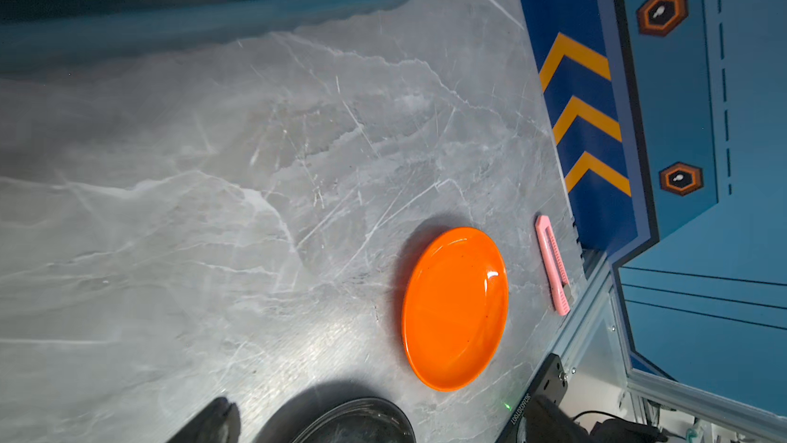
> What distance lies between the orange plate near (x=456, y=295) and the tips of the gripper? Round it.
0.25 meters
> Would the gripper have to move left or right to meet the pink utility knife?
Right
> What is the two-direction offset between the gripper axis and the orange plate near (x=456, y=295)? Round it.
0.08 meters to the right and 0.11 meters down
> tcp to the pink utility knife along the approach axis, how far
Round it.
0.30 meters
